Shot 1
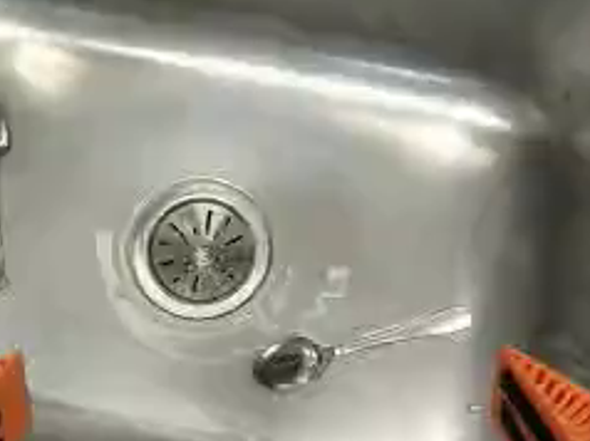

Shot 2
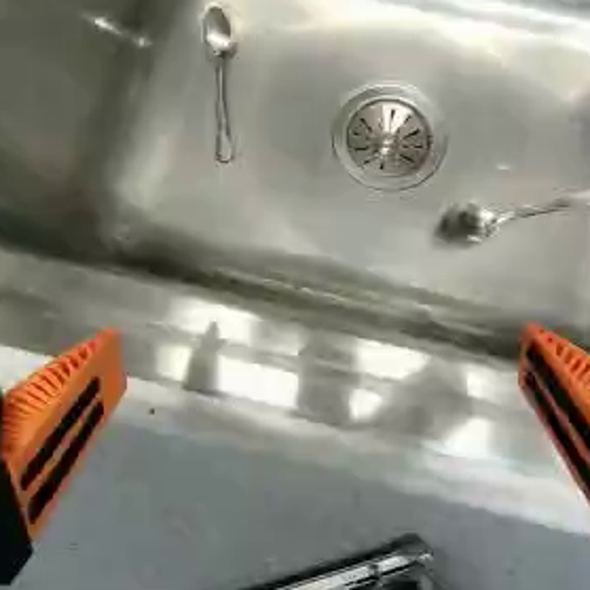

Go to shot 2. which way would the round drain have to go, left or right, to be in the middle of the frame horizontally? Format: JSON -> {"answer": "left"}
